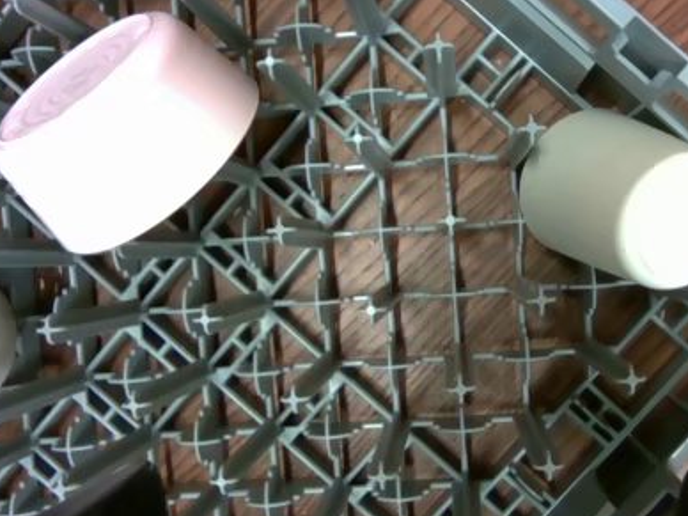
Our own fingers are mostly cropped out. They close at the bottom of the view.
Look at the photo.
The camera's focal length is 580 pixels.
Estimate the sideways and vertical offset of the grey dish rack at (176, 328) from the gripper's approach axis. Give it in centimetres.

It's 14.8 cm left and 9.5 cm down in the gripper's frame.

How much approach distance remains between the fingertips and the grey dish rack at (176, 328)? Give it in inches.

Looks like 9.0 in.

